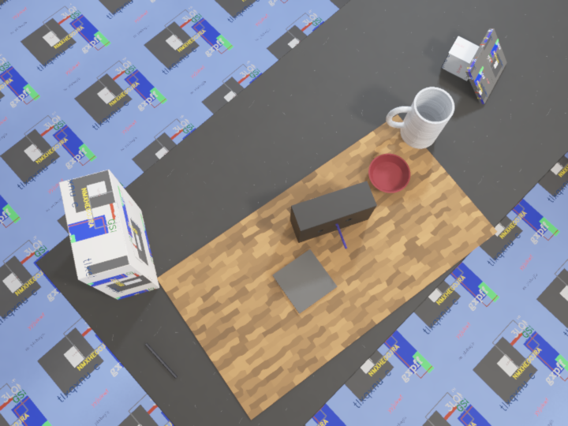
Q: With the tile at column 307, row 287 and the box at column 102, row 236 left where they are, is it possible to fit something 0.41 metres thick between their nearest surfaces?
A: no
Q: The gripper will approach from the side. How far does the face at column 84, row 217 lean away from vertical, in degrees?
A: 90
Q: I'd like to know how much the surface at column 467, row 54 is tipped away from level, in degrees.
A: 0
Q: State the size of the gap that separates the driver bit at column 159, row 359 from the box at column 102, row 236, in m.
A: 0.08
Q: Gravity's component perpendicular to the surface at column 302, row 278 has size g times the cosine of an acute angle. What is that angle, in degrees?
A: 0
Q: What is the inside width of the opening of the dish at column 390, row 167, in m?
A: 0.07
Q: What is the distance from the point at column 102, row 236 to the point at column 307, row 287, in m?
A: 0.35
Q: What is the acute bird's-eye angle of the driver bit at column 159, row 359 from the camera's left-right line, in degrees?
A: 45
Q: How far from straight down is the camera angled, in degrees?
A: 17
